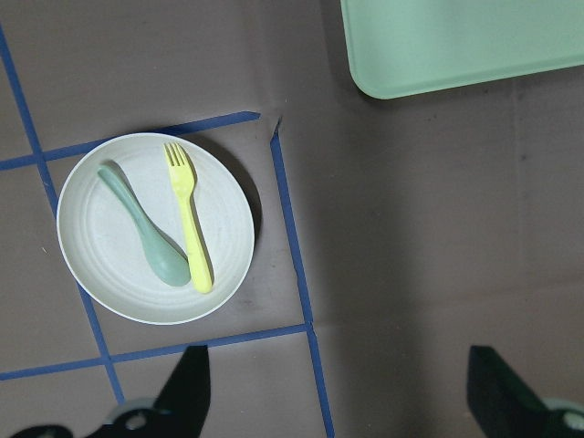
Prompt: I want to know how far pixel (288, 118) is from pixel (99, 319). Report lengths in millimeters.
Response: Estimated: 314 millimeters.

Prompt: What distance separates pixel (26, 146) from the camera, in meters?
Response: Around 0.44 meters.

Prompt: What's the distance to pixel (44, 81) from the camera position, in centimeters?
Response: Roughly 42 centimeters from the viewpoint.

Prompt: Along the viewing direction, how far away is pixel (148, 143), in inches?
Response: About 17 inches from the camera.

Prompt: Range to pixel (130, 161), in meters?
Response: 0.44 meters from the camera.

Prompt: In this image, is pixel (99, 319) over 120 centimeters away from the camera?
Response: No

